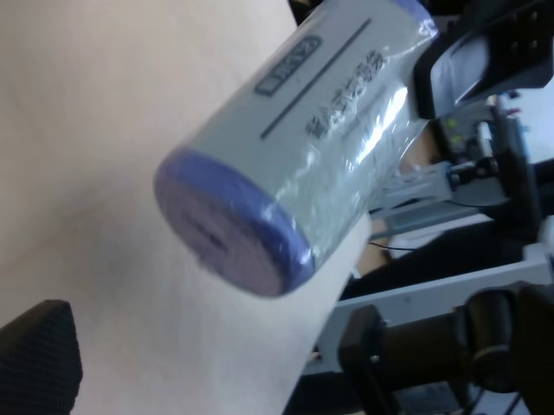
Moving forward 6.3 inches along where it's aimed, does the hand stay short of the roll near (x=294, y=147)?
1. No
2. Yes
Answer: 1
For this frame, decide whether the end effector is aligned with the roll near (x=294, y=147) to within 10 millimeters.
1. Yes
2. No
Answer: 2
